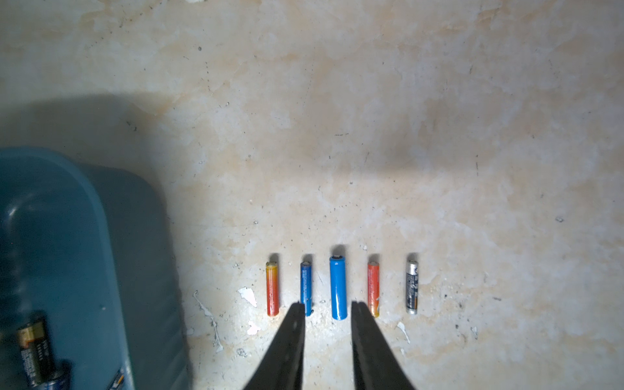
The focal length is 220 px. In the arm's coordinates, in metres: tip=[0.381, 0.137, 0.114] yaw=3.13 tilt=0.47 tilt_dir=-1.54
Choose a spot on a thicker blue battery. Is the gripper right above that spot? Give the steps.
Thicker blue battery: at (336, 260)
Where the gripper would land: (321, 252)
Error right in the image ≈ 0.014 m
Error up in the image ≈ -0.003 m
Image right, in the arm's axes = (cos(yaw), sin(yaw)) = (cos(3.13), sin(3.13)) = (-1.000, 0.012)
Image up, in the arm's axes = (-sin(yaw), cos(yaw)) = (-0.012, -1.000)
Move = error right × image right + error up × image up = 0.014 × (-1.000, 0.012) + (-0.003) × (-0.012, -1.000) = (-0.014, 0.003) m
Goal = tip + move = (0.381, 0.137) + (-0.014, 0.003) = (0.367, 0.140) m
Length of the move = √((-0.014)² + 0.003²) = 0.014 m
Lined up (within 0.02 m)? 0.014 < 0.02, so yes
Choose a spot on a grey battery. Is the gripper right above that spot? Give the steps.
Grey battery: at (412, 262)
Where the gripper would land: (321, 252)
Error right in the image ≈ 0.080 m
Error up in the image ≈ -0.006 m
Image right, in the arm's axes = (cos(yaw), sin(yaw)) = (cos(3.13), sin(3.13)) = (-1.000, 0.012)
Image up, in the arm's axes = (-sin(yaw), cos(yaw)) = (-0.012, -1.000)
Move = error right × image right + error up × image up = 0.080 × (-1.000, 0.012) + (-0.006) × (-0.012, -1.000) = (-0.080, 0.007) m
Goal = tip + move = (0.381, 0.137) + (-0.080, 0.007) = (0.301, 0.144) m
Length of the move = √((-0.080)² + 0.007²) = 0.080 m
Lined up (within 0.02 m)? 0.080 ≥ 0.02, so no
